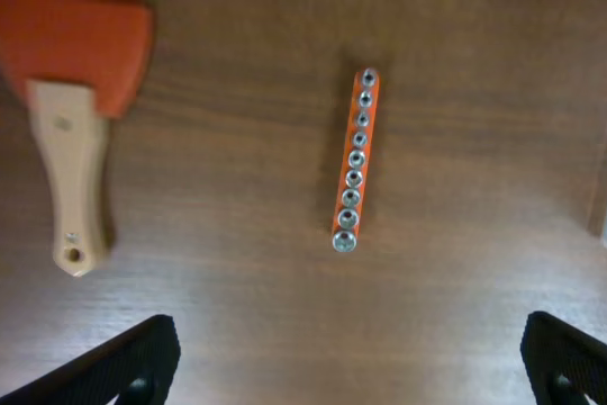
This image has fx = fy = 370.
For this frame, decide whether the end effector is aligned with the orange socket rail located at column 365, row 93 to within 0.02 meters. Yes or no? No.
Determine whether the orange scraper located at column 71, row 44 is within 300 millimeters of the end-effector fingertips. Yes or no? Yes.
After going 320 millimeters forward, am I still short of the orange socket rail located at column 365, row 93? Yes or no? No.
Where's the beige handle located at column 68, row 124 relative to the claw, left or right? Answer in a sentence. Relative to the end effector, the beige handle located at column 68, row 124 falls on the left.
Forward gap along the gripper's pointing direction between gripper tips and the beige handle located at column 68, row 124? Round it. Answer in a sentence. Projected onto the approach axis, the distance from the fingertips to the beige handle located at column 68, row 124 comes to 6 inches.
